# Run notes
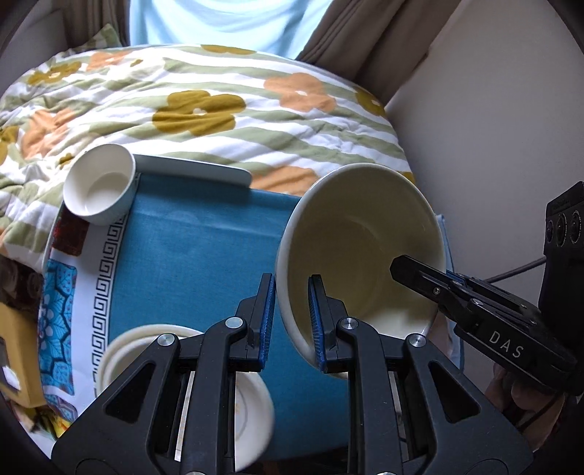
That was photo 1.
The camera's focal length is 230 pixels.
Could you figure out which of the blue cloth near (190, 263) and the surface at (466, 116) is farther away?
surface at (466, 116)
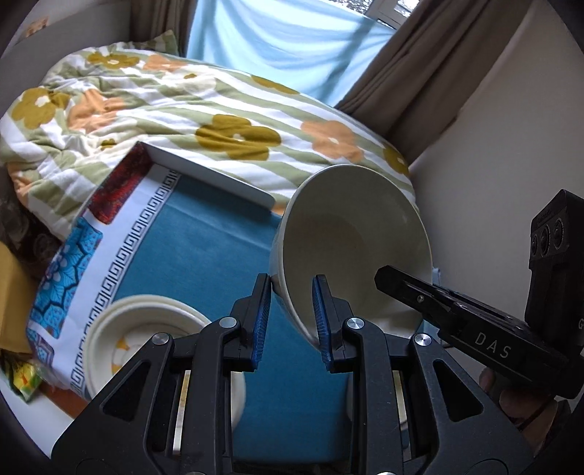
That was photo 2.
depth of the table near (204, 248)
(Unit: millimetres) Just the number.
304
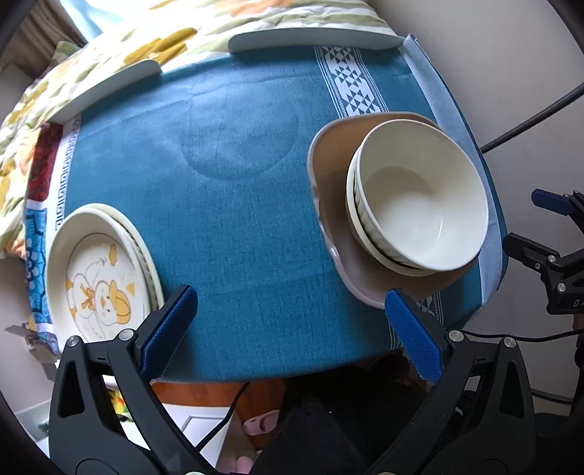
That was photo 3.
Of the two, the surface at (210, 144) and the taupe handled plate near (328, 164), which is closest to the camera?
taupe handled plate near (328, 164)
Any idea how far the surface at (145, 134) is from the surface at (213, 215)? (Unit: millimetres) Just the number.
147
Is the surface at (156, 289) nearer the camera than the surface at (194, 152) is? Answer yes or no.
Yes.
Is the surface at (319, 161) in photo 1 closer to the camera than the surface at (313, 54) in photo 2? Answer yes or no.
Yes.
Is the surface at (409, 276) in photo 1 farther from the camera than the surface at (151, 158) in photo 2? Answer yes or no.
No.
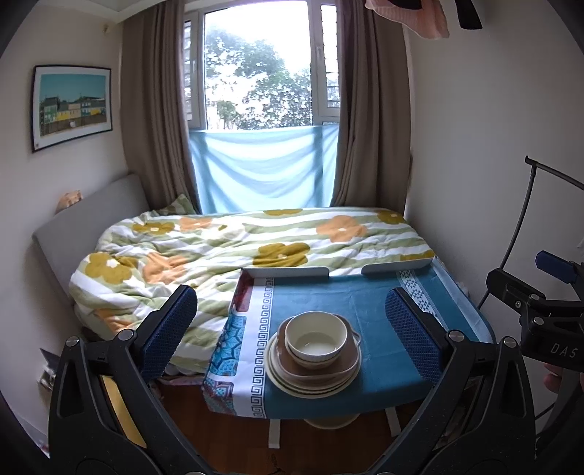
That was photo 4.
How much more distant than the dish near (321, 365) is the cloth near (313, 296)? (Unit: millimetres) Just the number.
276
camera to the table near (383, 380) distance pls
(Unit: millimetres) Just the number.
347
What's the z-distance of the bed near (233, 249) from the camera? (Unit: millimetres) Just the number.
1192
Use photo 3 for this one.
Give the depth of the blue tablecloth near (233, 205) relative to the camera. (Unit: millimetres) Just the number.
202
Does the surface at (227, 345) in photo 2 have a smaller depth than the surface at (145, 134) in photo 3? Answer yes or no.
Yes.
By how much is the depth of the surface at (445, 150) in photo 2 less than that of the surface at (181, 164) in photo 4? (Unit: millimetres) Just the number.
650
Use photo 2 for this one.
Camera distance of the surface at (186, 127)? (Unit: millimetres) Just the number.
652
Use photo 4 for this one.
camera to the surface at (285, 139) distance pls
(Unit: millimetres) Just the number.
1601
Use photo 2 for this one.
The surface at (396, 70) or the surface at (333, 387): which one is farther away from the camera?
surface at (396, 70)
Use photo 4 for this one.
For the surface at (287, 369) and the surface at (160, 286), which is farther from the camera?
surface at (160, 286)
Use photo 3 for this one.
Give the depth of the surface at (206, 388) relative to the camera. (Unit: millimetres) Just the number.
783
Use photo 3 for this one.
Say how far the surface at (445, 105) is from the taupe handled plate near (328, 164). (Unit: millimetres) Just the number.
203
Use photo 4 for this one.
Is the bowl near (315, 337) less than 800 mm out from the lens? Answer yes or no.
Yes.
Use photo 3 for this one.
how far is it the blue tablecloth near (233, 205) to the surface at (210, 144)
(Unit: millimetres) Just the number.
73
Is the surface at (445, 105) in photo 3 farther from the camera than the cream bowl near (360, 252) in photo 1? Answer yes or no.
Yes.
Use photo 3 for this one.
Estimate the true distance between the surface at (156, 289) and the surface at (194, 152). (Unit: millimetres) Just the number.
140
